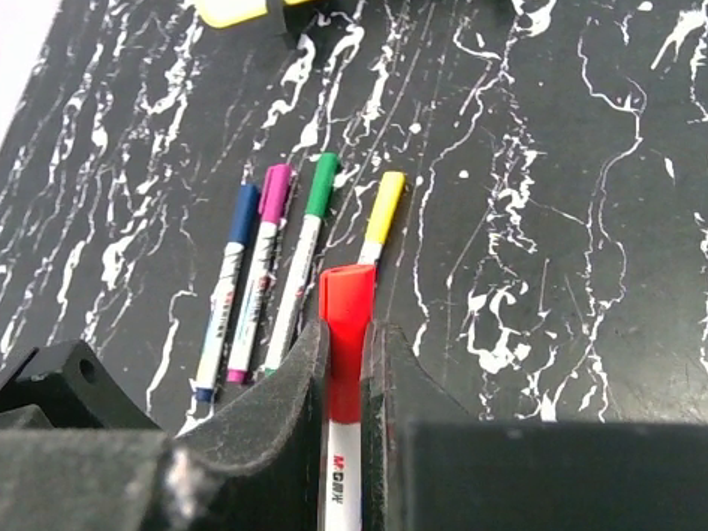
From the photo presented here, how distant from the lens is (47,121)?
600 mm

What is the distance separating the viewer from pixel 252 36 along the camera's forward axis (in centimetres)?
46.5

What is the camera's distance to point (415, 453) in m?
0.04

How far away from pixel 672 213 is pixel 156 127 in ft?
1.30

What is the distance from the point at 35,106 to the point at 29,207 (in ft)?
0.44

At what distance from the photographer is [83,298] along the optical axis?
1.520 ft

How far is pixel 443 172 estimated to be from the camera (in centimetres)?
32.5

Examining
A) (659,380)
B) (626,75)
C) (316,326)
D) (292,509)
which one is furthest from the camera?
(626,75)

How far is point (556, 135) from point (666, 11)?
0.271 feet

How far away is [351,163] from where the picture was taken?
364 millimetres

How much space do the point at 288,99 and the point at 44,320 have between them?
266mm

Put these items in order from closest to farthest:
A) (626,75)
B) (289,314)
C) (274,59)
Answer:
(626,75) < (289,314) < (274,59)

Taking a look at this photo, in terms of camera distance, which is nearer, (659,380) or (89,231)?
(659,380)

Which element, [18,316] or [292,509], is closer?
[292,509]

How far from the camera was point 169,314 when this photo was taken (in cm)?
40.4

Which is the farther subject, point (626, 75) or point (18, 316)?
point (18, 316)

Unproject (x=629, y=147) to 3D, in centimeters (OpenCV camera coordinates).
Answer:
(13.1, -5.6, 27.3)

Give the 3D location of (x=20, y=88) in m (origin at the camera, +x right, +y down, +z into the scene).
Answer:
(-0.366, -0.194, 0.662)

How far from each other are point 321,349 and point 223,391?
255 millimetres

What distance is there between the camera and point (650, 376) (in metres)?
0.23

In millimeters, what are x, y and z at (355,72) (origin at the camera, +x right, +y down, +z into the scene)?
(1, -127, 389)

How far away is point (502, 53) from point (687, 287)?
170 mm

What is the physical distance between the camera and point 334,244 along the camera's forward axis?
1.145 feet
